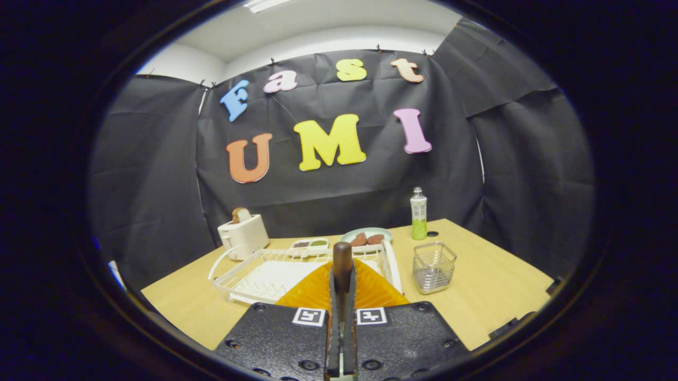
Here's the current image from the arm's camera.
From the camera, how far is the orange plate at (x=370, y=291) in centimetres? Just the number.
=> 8.9
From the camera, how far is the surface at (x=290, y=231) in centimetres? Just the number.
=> 89.2
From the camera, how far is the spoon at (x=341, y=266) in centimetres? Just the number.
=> 11.2
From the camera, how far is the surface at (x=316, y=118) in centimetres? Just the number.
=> 83.2
